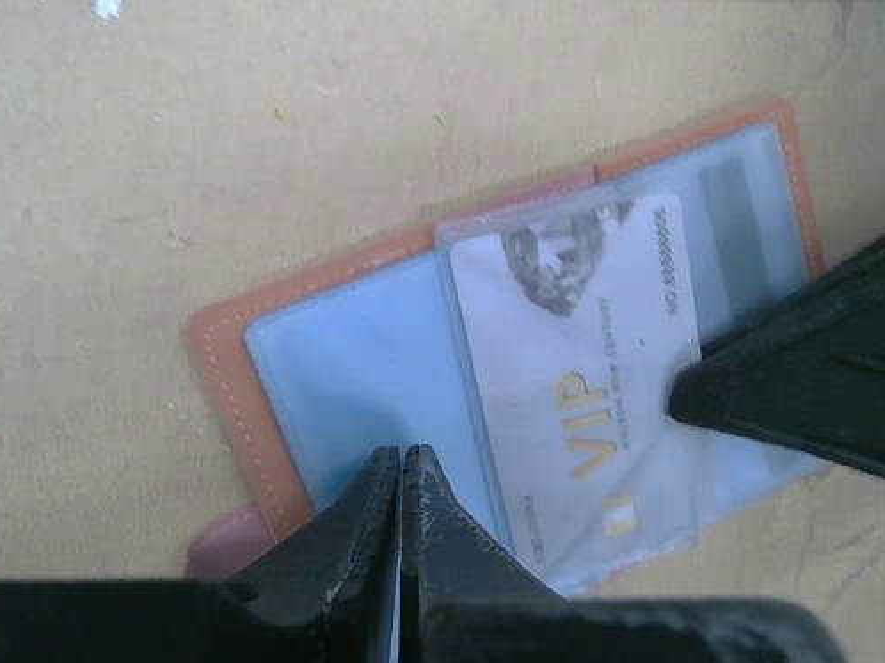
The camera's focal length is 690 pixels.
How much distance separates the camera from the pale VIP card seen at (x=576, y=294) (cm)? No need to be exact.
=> 17
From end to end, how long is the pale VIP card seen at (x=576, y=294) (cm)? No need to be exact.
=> 10
